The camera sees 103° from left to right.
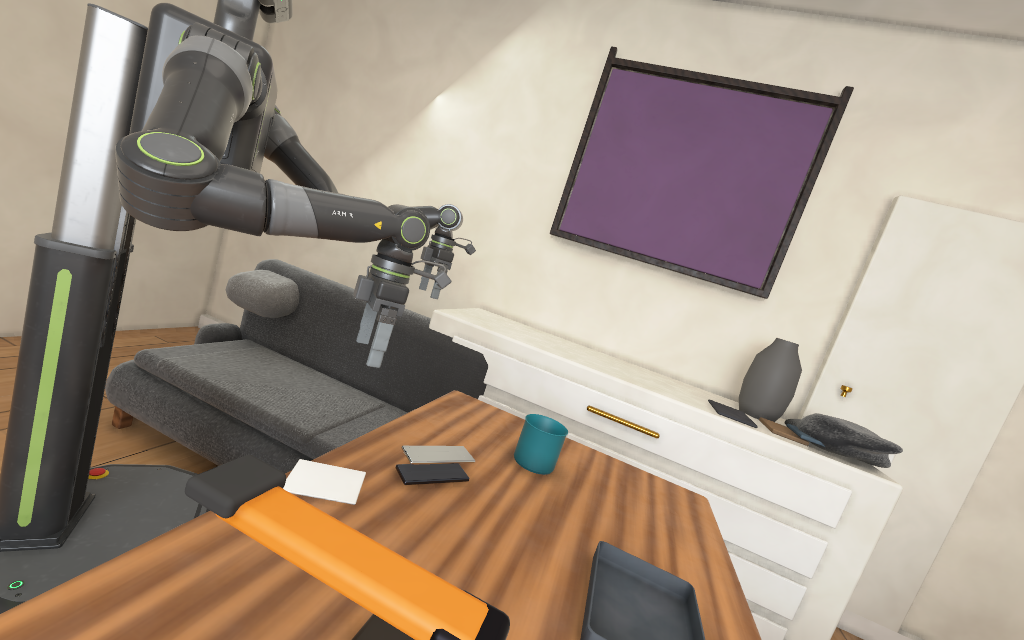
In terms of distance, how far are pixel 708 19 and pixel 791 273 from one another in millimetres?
1332

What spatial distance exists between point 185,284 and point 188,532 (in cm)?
313.6

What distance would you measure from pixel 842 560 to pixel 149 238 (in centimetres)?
387.7

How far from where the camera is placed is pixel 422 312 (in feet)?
8.43

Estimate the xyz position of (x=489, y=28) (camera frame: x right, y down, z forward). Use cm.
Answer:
(-13.0, -168.2, 237.3)

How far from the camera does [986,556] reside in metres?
1.83

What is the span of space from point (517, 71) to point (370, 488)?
240.9 centimetres

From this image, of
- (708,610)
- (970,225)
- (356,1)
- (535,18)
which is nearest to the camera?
(708,610)

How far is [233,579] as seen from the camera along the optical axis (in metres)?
0.41

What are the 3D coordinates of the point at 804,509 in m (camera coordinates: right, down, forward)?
(1.064, 0.689, 1.496)

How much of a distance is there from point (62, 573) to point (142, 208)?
2.961 feet

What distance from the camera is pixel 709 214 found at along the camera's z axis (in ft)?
6.63

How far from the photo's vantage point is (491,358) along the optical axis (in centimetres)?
181.1

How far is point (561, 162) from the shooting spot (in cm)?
228.9

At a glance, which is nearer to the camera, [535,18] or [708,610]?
[708,610]

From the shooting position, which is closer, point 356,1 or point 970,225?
point 970,225

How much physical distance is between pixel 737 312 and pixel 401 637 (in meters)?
2.13

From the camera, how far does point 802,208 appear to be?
1.91 metres

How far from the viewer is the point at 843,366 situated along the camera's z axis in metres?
1.91

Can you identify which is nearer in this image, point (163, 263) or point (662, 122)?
point (662, 122)

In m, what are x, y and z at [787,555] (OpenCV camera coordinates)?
(1.017, 0.869, 1.517)

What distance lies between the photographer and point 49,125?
2.01 m

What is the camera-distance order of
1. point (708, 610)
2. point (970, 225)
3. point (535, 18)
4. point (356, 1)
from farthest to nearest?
point (356, 1)
point (535, 18)
point (970, 225)
point (708, 610)
